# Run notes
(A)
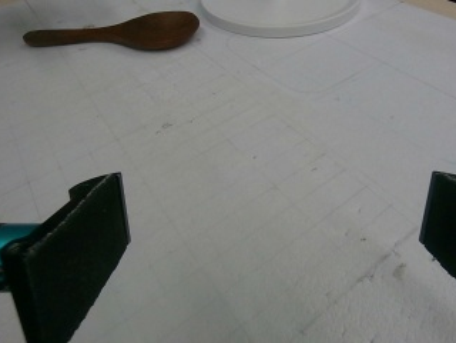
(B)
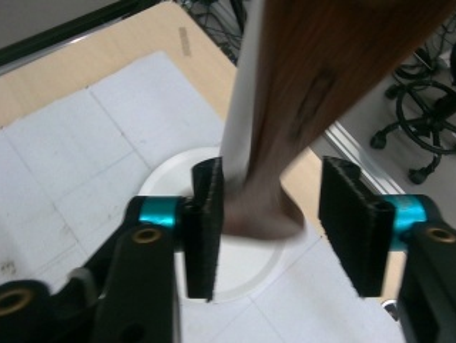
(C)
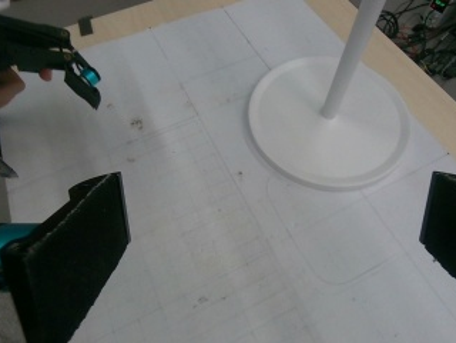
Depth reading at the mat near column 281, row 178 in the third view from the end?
approx. 0.218 m
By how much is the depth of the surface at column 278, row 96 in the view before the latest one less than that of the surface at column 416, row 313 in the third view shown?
0.206 m
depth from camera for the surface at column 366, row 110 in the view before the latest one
approx. 1.281 m
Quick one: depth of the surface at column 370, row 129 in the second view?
approx. 1.252 m
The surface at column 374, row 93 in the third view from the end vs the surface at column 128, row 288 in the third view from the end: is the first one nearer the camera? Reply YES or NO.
NO
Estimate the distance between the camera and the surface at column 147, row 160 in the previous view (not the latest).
approx. 0.445 m
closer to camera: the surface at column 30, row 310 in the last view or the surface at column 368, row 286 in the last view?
the surface at column 30, row 310 in the last view
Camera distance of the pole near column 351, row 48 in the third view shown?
approx. 0.301 m
